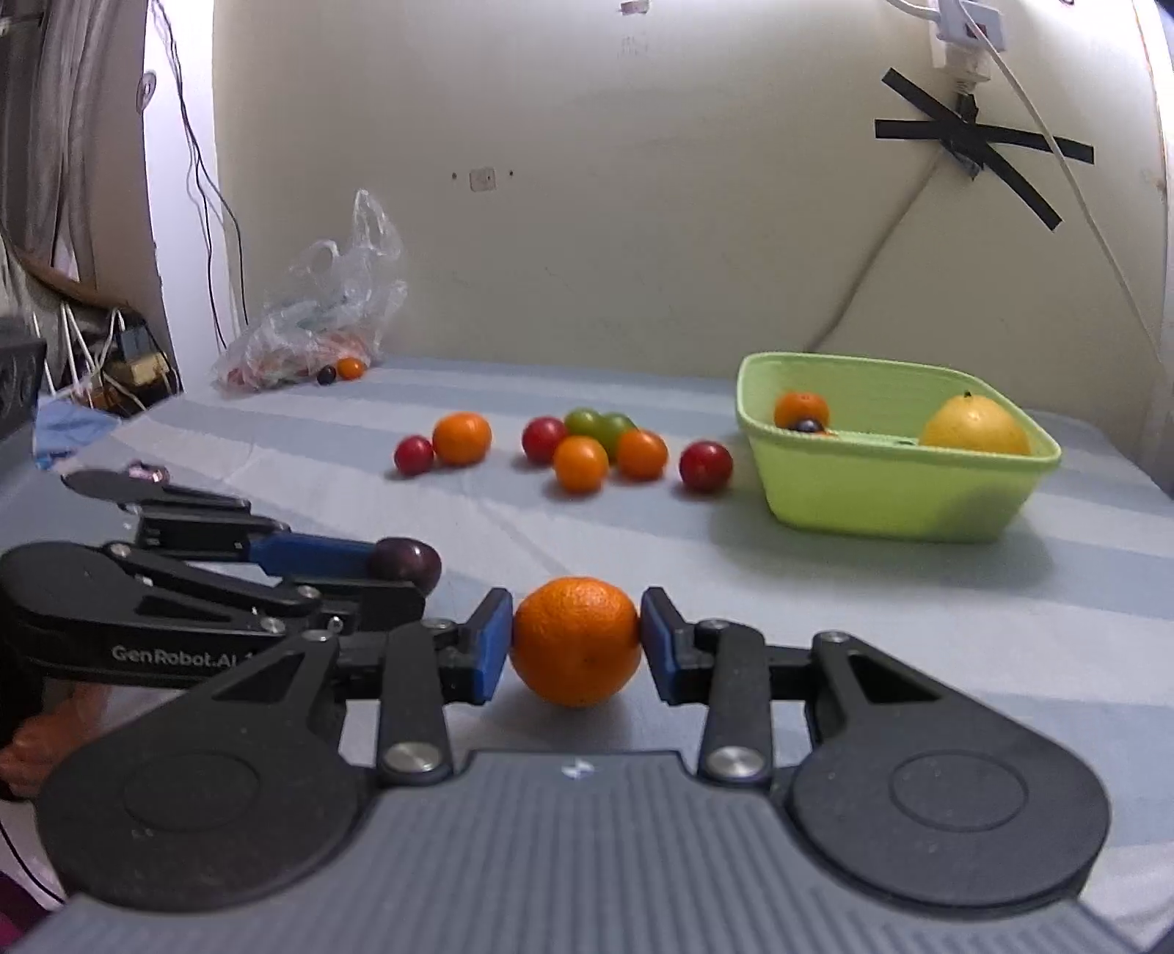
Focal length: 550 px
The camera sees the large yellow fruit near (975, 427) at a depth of 21.0 centimetres.
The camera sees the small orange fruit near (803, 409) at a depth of 32.8 centimetres.
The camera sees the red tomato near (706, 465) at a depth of 28.7 centimetres.
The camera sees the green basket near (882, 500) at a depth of 22.1 centimetres.
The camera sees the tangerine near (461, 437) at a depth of 34.4 centimetres.
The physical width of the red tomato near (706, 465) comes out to 3.0 centimetres.
